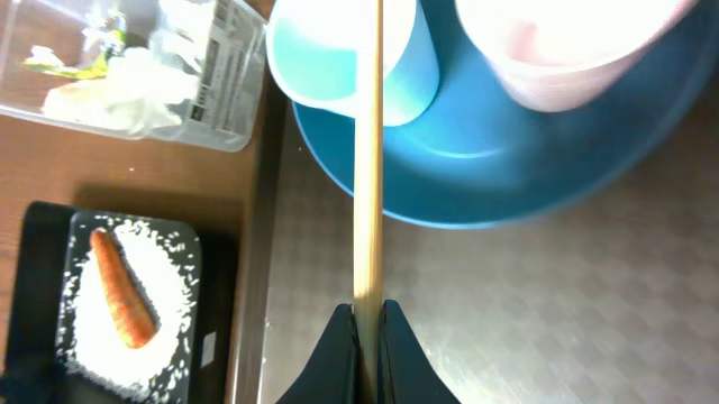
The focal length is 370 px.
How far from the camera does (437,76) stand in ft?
0.724

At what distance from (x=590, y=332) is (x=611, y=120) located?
106 mm

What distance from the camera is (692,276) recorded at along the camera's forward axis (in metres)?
0.169

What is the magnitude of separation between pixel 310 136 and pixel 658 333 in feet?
0.669

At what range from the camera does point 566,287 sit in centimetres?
19.1

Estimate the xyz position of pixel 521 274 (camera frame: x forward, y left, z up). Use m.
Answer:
(0.201, -0.092, -0.041)

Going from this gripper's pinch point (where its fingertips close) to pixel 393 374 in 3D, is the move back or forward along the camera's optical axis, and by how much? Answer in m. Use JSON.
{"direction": "back", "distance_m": 0.035}

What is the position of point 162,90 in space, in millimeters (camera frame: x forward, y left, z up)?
(309, 165, 94)

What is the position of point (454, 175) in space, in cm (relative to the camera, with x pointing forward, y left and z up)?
(21.7, -5.8, 1.5)

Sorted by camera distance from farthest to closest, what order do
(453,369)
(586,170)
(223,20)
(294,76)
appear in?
(223,20) → (453,369) → (294,76) → (586,170)

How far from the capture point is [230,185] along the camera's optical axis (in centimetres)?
30.6

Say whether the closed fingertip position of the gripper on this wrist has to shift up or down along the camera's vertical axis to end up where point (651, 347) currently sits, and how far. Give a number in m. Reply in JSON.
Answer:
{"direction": "down", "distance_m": 0.036}

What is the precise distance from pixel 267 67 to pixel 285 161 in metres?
0.077

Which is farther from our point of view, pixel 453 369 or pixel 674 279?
pixel 453 369

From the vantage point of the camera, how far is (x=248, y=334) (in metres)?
0.273

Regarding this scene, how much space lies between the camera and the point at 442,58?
9.11 inches

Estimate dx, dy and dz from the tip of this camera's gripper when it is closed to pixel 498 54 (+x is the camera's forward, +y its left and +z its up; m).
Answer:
(0.039, -0.053, 0.089)

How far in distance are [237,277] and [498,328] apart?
0.195 m

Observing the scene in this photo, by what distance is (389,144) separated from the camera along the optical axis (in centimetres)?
23.8

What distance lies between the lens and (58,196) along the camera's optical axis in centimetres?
43.1

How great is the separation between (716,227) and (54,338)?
1.860 ft

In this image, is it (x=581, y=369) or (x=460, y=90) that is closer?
(x=581, y=369)

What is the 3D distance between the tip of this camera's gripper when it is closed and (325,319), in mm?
168

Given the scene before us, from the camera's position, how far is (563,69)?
0.128 meters

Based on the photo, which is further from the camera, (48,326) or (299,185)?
(48,326)

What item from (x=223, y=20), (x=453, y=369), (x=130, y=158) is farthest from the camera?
(x=130, y=158)

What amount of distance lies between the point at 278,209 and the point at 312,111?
0.294ft
